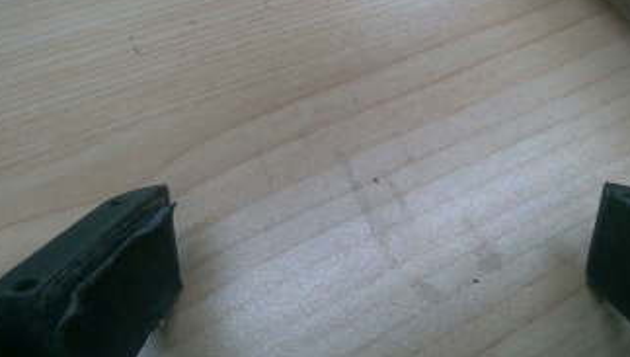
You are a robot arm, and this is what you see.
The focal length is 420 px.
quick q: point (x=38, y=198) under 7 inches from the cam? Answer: Yes
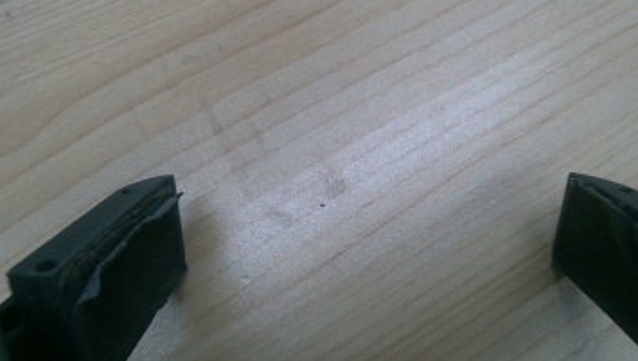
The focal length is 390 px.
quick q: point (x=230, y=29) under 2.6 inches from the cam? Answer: No
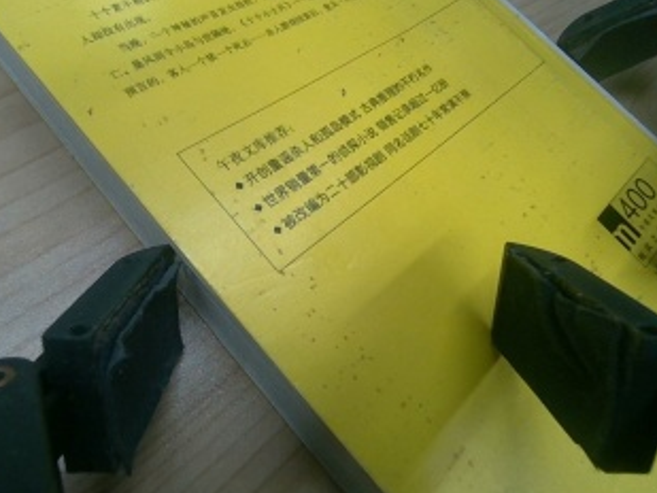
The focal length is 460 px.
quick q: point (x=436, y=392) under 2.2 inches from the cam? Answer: No
